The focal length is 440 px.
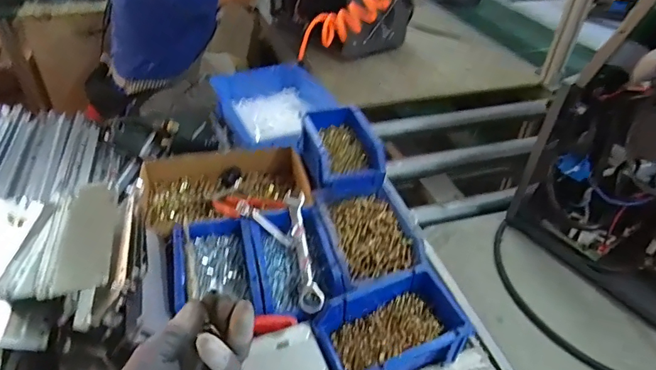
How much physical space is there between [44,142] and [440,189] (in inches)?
38.57

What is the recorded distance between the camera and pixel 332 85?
1.196 meters

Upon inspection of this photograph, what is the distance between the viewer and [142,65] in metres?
1.296

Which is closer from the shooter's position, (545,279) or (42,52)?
(545,279)

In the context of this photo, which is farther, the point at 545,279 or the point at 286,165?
the point at 286,165

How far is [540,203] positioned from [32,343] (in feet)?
2.368

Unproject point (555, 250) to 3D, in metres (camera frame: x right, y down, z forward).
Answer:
(0.379, 0.109, 0.732)

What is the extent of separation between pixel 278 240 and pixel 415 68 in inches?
35.28

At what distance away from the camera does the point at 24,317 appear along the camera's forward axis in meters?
0.446

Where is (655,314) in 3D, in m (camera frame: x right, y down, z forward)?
(0.473, 0.186, 0.636)

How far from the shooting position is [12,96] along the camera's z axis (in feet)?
5.959

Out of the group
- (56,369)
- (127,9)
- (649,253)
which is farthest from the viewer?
(127,9)

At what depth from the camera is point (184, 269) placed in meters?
0.566

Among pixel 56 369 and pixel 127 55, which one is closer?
pixel 56 369

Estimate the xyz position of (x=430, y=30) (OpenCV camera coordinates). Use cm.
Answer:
(36.1, -54.2, 154.7)

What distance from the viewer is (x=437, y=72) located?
4.483 feet

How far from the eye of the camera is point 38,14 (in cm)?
149.3

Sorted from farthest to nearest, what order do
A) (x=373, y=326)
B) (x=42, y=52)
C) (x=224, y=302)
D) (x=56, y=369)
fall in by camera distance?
(x=42, y=52) → (x=373, y=326) → (x=56, y=369) → (x=224, y=302)

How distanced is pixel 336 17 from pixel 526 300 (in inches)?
26.52

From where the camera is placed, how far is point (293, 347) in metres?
0.489

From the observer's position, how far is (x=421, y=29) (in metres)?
1.538

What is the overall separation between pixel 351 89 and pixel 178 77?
546 mm

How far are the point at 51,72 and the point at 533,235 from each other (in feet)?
5.732
